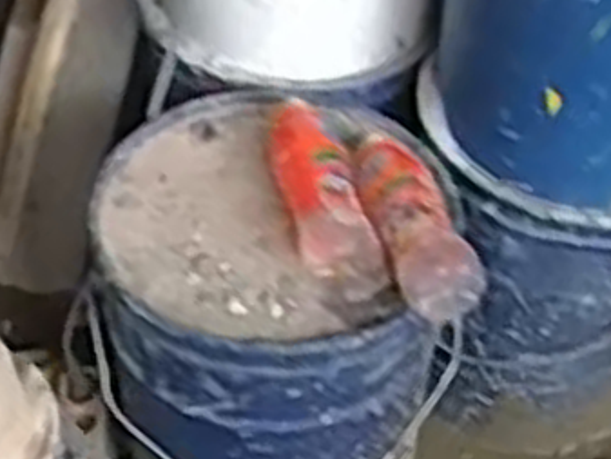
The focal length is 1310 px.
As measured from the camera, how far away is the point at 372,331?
39.00 inches

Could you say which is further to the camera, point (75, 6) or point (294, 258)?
point (75, 6)

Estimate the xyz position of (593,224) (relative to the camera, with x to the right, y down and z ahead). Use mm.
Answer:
(242, -4, 1101)

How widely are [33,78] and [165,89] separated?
0.29 meters

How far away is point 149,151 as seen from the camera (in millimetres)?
1148

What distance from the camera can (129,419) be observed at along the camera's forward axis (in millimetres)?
1128

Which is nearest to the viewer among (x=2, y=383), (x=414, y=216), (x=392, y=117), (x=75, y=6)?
(x=2, y=383)

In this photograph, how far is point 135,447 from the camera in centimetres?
114.1

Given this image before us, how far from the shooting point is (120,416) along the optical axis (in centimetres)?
113.6

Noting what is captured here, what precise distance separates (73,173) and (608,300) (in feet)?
1.97

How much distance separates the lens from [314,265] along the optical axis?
41.01 inches

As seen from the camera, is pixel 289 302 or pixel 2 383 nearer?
pixel 2 383

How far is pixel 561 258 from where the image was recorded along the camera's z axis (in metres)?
1.13

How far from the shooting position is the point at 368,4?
3.872 feet

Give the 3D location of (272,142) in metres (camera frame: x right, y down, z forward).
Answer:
(-0.028, -0.074, 1.128)

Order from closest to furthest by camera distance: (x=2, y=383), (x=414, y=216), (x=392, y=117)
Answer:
(x=2, y=383) < (x=414, y=216) < (x=392, y=117)

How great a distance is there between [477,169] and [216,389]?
30.0 centimetres

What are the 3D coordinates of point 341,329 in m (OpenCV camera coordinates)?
(0.028, 0.077, 1.008)

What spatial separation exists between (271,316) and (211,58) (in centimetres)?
31.9

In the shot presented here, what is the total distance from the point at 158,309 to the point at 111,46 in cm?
48.0

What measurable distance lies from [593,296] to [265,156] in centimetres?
31.7

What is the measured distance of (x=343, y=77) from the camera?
1250mm
